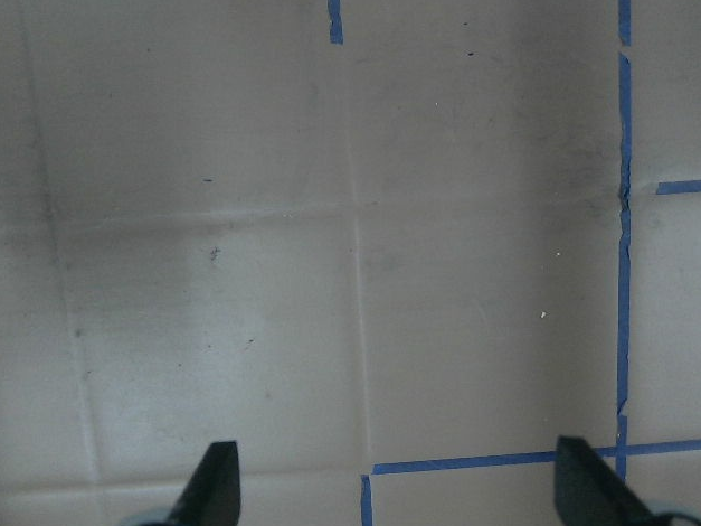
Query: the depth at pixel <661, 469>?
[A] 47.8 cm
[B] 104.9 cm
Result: A
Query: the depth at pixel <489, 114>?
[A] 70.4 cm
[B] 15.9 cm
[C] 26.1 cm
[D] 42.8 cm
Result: D
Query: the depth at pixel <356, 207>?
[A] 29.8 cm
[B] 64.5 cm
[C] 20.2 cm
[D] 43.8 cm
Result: D
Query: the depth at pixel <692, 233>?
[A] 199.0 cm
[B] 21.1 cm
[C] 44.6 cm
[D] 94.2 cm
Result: C
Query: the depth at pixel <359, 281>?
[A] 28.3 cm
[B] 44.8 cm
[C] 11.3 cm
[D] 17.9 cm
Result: B
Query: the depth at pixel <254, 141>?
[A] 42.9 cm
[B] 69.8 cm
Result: A
